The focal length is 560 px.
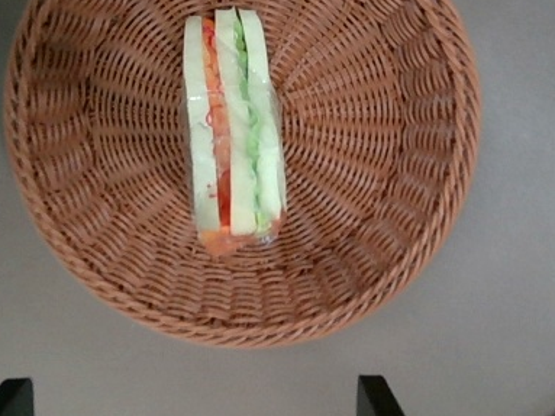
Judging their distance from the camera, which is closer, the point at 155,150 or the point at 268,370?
the point at 155,150

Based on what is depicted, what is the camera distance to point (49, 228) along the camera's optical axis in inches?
14.31

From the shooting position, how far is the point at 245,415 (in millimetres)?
471

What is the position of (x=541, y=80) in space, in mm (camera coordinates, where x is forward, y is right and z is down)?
(382, 182, -88)

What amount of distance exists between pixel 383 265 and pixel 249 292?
0.10 metres

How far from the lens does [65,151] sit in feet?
1.23

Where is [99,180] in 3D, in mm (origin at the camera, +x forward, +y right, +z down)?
(396, -126, -20)

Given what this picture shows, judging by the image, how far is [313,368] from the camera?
456 millimetres

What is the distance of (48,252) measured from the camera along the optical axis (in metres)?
0.43

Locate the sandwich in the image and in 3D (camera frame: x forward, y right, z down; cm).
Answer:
[232, 139], at (29.6, -2.4, -3.6)

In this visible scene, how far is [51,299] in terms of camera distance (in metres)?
0.44

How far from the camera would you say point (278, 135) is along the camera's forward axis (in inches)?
12.23

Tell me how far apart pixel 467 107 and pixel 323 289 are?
15.3 cm

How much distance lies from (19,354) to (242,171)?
287 mm

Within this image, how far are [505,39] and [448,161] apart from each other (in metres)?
0.10

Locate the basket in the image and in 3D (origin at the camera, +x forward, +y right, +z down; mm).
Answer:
[386, 25], at (354, 70, -118)

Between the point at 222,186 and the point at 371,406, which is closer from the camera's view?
the point at 371,406

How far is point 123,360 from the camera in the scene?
0.46m

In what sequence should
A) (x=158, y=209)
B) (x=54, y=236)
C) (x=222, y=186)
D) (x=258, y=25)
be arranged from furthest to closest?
(x=158, y=209) → (x=54, y=236) → (x=258, y=25) → (x=222, y=186)
